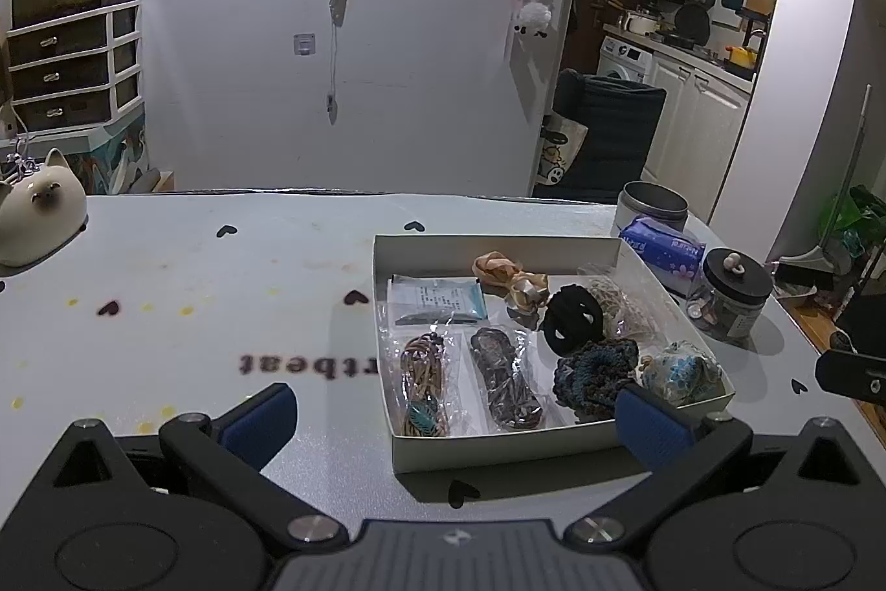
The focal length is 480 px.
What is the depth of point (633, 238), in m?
0.611
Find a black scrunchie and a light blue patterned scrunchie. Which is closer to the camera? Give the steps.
Black scrunchie: pixel (574, 317), depth: about 48.9 cm
Light blue patterned scrunchie: pixel (681, 370), depth: about 39.0 cm
Depths: 39.0 < 48.9
Closer to the camera: light blue patterned scrunchie
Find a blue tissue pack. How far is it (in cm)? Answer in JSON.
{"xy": [663, 252], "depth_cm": 59.2}
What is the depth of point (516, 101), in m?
1.283
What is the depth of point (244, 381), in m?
0.407
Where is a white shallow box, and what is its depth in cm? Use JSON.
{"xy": [495, 443], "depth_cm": 34.2}
